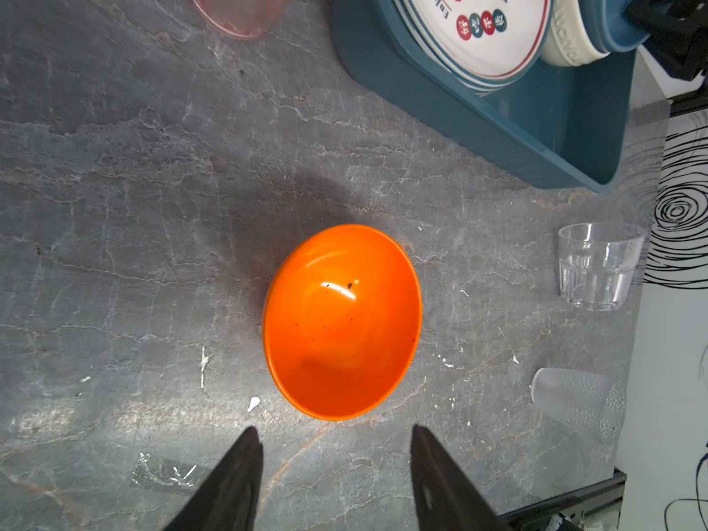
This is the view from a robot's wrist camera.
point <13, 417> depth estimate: 13.9 cm
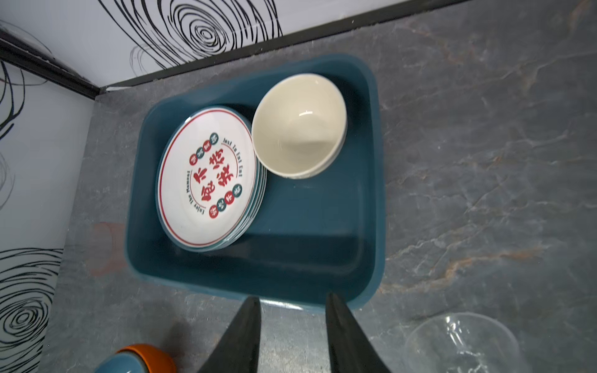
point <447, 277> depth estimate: 21.8 cm
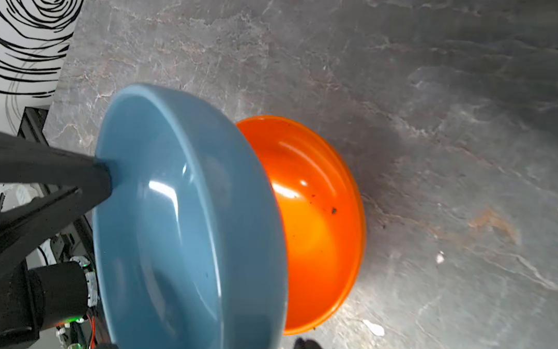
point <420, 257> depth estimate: 21.3 cm
